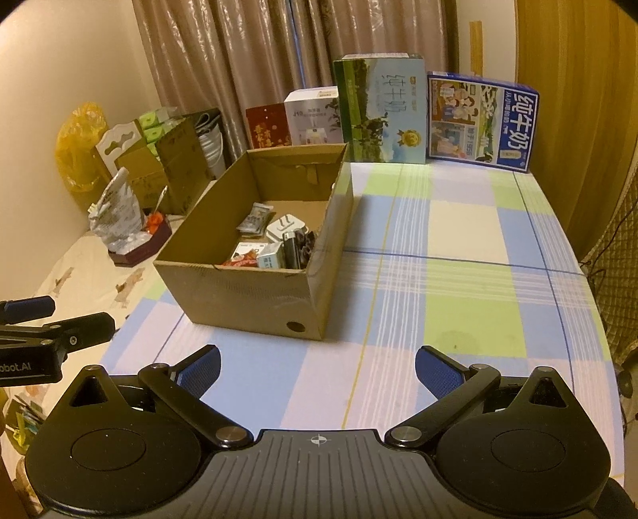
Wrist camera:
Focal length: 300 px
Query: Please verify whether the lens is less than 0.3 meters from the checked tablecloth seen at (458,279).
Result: no
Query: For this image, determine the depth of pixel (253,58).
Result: 1.312 meters
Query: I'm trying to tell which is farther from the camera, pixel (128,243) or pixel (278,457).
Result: pixel (128,243)
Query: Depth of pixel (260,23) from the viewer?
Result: 1.145 meters
